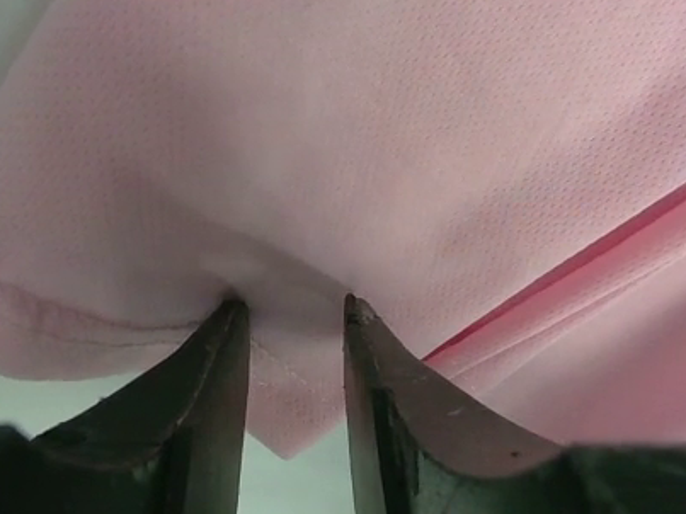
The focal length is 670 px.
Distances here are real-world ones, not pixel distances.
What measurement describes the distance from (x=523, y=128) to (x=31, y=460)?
11.0 centimetres

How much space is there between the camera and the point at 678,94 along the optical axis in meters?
0.128

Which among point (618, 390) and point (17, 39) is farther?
point (618, 390)

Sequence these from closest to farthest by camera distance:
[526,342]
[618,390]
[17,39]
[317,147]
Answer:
[17,39], [317,147], [526,342], [618,390]

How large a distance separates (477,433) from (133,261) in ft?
0.255

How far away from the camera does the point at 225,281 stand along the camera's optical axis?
141 millimetres

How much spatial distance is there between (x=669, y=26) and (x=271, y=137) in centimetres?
7.2

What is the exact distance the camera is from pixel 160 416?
8.2 cm

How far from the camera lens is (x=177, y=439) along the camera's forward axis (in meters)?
0.073

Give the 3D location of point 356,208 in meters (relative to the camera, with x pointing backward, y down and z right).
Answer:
(-0.133, -0.010, 0.002)

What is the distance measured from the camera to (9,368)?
0.439 ft

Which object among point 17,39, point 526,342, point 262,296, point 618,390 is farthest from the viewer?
point 618,390

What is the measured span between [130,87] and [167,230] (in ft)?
0.104

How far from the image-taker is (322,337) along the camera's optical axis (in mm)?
163

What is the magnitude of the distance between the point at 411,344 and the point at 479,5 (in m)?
0.088

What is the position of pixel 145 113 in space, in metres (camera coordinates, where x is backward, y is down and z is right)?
(-0.106, -0.024, -0.032)

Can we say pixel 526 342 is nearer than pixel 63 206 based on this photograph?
No

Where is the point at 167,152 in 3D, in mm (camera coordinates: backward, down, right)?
(-112, -18, -30)

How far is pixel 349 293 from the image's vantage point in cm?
15.0

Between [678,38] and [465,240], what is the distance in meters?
0.055

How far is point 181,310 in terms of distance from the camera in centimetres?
14.4

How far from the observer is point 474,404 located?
0.090m

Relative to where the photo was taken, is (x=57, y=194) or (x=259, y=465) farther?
(x=259, y=465)
